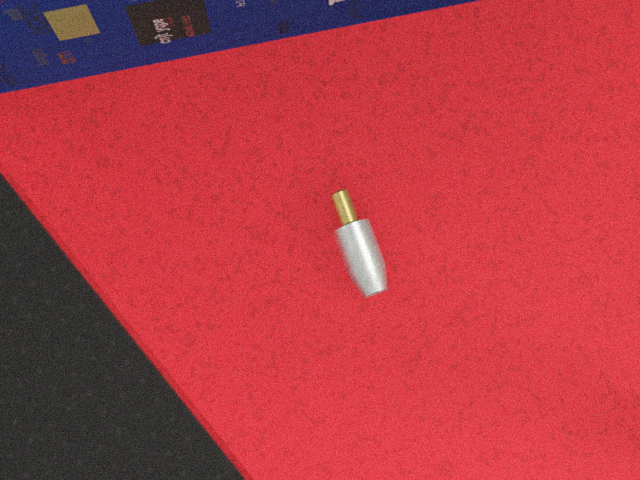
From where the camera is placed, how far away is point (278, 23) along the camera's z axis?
42.7 centimetres

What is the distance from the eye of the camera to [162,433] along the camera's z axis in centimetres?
109.3

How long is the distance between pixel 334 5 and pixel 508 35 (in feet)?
0.189

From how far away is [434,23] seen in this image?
17.49 inches

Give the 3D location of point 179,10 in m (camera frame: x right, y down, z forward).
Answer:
(-0.038, -0.062, 0.398)

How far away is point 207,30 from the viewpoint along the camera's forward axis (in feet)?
1.378

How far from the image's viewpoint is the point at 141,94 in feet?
1.446

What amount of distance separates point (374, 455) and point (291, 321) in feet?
0.149

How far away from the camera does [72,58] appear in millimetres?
421

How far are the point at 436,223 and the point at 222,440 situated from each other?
89 millimetres

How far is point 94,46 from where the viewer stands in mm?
414

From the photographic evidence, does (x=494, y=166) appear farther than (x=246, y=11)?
Yes

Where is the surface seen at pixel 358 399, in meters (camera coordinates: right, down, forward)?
(0.011, 0.046, 0.426)

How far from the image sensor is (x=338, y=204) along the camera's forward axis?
42.7 cm

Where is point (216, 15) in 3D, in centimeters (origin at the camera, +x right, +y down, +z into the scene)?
(-2.9, -6.2, 40.9)

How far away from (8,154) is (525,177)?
6.05 inches

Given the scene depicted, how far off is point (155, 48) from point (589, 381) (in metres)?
0.159

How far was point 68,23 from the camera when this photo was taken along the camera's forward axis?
39.1 cm

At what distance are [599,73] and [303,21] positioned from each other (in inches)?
3.56

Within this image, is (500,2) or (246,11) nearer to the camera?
(246,11)
